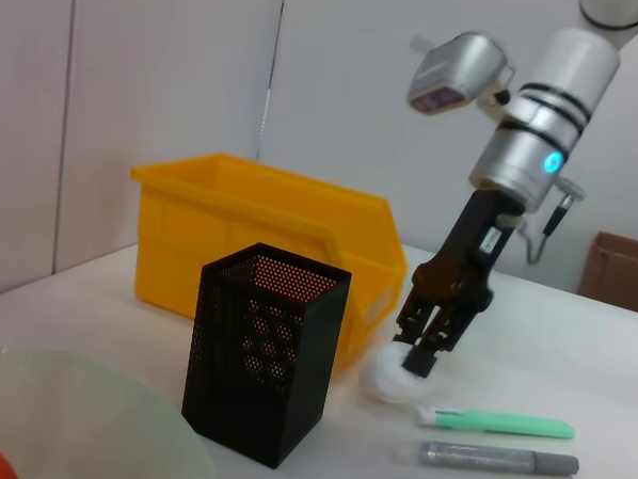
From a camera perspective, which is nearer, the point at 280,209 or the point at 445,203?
the point at 280,209

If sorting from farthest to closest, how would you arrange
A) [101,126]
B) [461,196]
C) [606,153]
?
[606,153], [461,196], [101,126]

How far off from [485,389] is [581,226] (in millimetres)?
2317

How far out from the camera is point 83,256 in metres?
0.631

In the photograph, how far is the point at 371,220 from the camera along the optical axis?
1.954 ft

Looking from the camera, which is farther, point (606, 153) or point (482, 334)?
point (606, 153)

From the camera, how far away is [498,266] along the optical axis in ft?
2.886

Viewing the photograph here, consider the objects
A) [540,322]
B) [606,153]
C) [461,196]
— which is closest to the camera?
[540,322]

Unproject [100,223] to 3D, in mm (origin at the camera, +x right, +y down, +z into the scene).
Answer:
(-215, -16, 644)

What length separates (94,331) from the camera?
1.669ft

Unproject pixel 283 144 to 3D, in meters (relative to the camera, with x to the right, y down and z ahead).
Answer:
(-0.052, -0.137, 0.935)

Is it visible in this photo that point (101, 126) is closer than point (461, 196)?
Yes

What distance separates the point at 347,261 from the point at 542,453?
24.0 centimetres

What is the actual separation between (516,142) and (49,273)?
41.7 centimetres

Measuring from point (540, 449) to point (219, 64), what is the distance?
1.792 ft

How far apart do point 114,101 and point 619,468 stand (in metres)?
0.520

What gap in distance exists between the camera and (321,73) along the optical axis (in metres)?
0.892

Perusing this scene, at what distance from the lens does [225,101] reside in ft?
2.673

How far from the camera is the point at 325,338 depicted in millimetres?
409

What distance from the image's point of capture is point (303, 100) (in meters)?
0.910

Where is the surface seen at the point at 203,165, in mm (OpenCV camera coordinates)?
(-111, -71, 625)

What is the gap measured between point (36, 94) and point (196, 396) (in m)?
0.287

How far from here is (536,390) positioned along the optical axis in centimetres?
55.4
